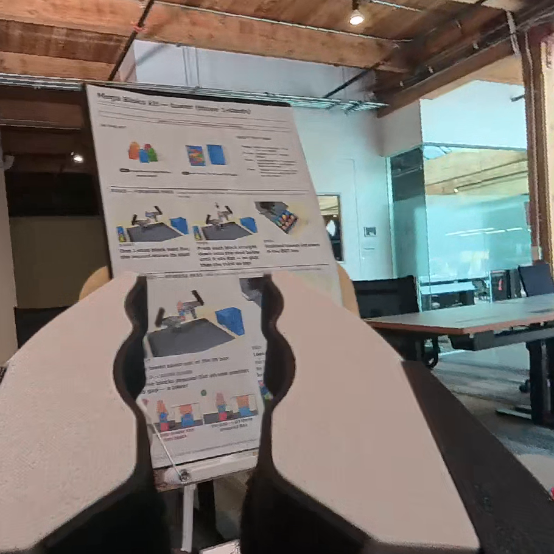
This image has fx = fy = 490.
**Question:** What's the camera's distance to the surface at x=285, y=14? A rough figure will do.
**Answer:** It's roughly 4.76 meters from the lens.

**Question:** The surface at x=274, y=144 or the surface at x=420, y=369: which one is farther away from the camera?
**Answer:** My answer is the surface at x=274, y=144.

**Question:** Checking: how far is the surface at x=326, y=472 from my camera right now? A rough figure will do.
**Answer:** Around 0.07 meters.

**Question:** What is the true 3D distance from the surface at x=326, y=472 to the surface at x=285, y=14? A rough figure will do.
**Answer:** My estimate is 5.27 meters.

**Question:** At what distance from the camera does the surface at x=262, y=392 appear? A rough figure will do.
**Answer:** The depth is 0.53 meters.

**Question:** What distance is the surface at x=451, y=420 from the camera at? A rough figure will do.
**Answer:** Roughly 0.08 meters.

